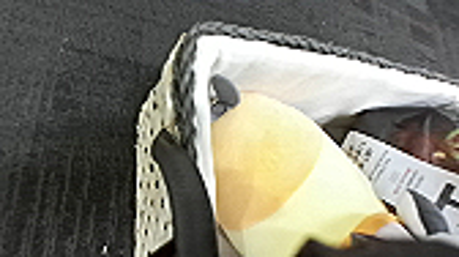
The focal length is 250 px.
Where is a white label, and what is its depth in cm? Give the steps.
Pixel: (397, 173)
Endpoints: (393, 204), (414, 159)
Span in pixels = sqrt((414 - 393)^2 + (204 - 159)^2) = 50 px
Actual span ≈ 5.7 cm
Distance from the camera = focal length * actual span / span in pixels = 250 * 5.7 / 50 = 28.5 cm
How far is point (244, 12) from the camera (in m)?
0.406
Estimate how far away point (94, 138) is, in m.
0.265
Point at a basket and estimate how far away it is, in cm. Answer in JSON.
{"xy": [367, 83], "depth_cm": 24.2}
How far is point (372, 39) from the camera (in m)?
0.563
